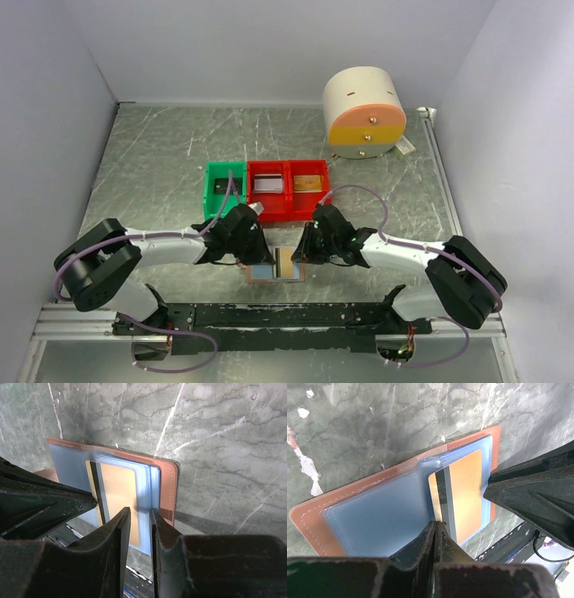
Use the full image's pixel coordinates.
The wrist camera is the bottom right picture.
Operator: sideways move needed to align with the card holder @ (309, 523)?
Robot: Left by 0.075 meters.
